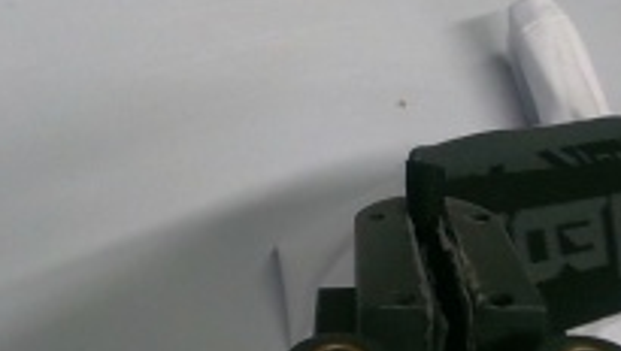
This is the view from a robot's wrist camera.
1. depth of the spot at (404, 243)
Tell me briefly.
The spot at (404, 243) sits about 99 millimeters away.
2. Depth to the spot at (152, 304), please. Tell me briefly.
Depth: 153 millimeters.
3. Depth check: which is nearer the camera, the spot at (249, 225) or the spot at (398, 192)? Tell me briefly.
It looks like the spot at (249, 225) is nearer.
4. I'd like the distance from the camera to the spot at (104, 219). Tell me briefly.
The camera is 159 millimeters from the spot at (104, 219).
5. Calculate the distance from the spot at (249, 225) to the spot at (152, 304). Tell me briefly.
They're about 34 millimeters apart.
